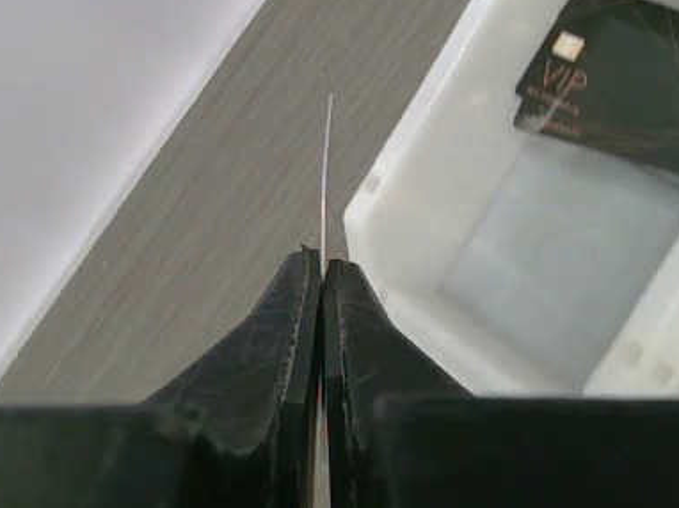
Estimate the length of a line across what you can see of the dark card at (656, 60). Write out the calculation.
Physical span ≈ 5.7 cm
Edge pixels: (626, 156), (673, 9)
Span in pixels = sqrt((673 - 626)^2 + (156 - 9)^2) = 154 px
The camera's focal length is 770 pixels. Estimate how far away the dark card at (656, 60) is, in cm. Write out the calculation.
Distance from the camera = focal length * physical span / span in pixels = 770 * 5.7 / 154 = 28.5 cm
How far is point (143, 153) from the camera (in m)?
0.501
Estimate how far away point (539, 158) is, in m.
0.335
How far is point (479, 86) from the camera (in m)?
0.297
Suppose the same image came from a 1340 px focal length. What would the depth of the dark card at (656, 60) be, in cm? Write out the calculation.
Distance from the camera = focal length * physical span / span in pixels = 1340 * 5.7 / 154 = 49.6 cm
